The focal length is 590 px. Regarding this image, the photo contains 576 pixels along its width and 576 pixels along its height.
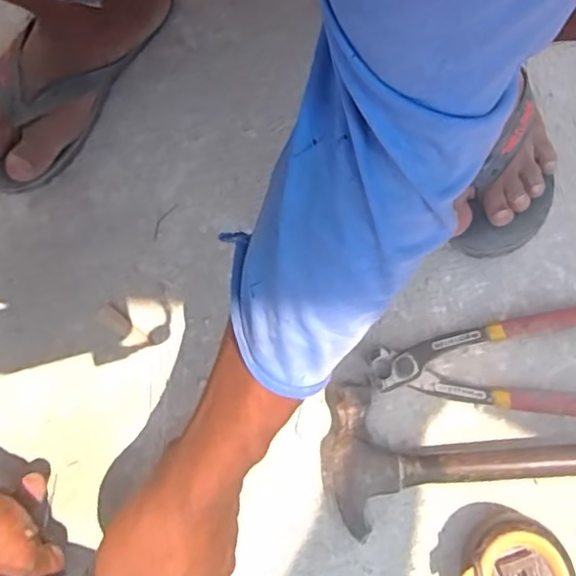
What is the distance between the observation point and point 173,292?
0.476 m

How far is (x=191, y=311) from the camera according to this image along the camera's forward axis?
47.1 centimetres

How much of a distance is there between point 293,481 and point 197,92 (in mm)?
330

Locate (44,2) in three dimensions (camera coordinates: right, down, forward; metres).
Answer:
(-0.182, -0.218, 0.448)

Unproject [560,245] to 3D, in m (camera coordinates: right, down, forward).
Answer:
(0.219, -0.034, 0.446)

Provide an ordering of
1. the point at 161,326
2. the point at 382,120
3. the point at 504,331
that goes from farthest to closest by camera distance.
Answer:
the point at 161,326, the point at 504,331, the point at 382,120

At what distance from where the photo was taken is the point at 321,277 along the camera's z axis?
0.811 feet

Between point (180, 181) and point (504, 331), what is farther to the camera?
point (180, 181)

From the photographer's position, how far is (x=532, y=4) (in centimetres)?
15.4

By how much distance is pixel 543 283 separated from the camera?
0.439 meters

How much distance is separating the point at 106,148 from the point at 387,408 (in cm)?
31.8

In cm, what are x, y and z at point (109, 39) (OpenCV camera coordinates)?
(-14.5, -20.5, 48.0)

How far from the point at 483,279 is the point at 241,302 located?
9.37 inches

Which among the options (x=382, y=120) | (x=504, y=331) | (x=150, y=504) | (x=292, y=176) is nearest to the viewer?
(x=382, y=120)

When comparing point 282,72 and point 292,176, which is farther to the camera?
point 282,72

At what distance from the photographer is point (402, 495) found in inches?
16.59

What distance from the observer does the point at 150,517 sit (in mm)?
312

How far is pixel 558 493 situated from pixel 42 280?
417 millimetres

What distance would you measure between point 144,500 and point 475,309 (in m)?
0.265

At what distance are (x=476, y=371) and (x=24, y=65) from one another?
0.431m

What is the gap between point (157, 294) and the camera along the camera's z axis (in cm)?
47.8

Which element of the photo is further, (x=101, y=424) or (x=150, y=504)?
(x=101, y=424)

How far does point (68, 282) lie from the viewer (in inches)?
19.37
